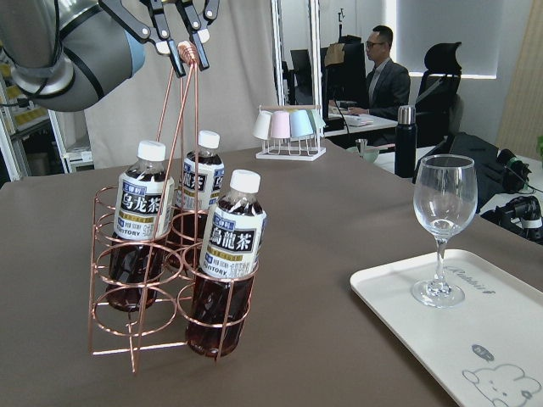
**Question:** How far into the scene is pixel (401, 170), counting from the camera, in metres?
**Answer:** The depth is 1.393 metres.

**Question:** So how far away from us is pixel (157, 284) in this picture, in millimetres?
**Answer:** Close to 447 millimetres.

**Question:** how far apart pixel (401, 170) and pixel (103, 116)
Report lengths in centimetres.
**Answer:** Roughly 148.0 centimetres.

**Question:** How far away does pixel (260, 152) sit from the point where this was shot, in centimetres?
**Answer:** Roughly 146.3 centimetres.

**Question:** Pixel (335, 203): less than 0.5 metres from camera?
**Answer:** no

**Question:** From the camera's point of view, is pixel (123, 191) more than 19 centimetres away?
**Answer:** yes

